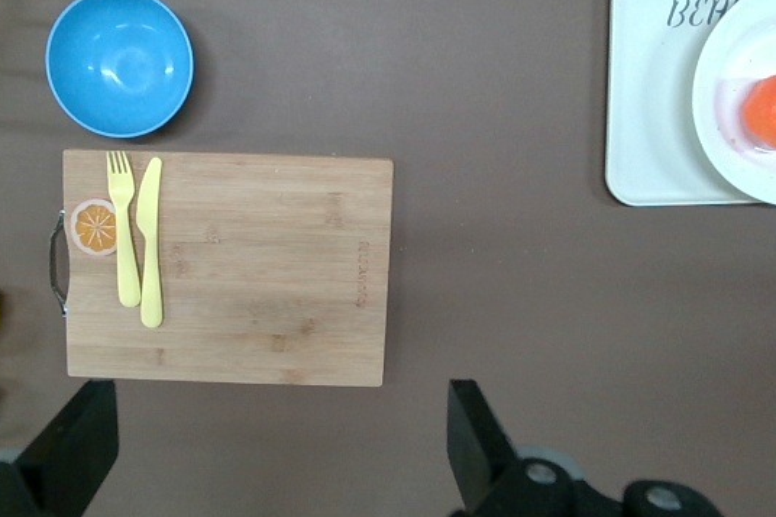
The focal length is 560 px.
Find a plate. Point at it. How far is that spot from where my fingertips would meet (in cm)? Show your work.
Where the fingertips would meet: at (283, 392), depth: about 16.4 cm
Plate: at (737, 58), depth: about 56.3 cm
Ahead = object depth - fingertip depth = 56.3 - 16.4 = 39.9 cm
Right of the fingertips: about 43.5 cm
Down from the fingertips: about -18.5 cm
Distance = sqrt(ahead^2 + right^2 + down^2) = sqrt(39.9^2 + 43.5^2 + (-18.5)^2) = 61.9 cm
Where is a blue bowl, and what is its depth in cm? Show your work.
Location: (119, 51)
Opposite edges: (47, 62), (193, 62)
Apparent size = 193 - 47 = 146 px
True size: about 13.2 cm
Distance = focal length * true size / apparent size = 560 * 13.2 / 146 = 50.6 cm
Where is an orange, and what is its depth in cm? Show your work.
Location: (93, 235)
Opposite edges: (92, 199), (92, 254)
Apparent size = 254 - 199 = 55 px
True size: about 5.6 cm
Distance = focal length * true size / apparent size = 560 * 5.6 / 55 = 57.0 cm
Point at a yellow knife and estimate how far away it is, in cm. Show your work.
Location: (148, 202)
Opposite edges: (148, 164), (149, 326)
Apparent size = sqrt((149 - 148)^2 + (326 - 164)^2) = 162 px
True size: about 16.6 cm
Distance = focal length * true size / apparent size = 560 * 16.6 / 162 = 57.4 cm
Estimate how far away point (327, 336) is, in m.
0.578
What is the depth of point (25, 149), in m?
0.569
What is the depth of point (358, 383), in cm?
58.3
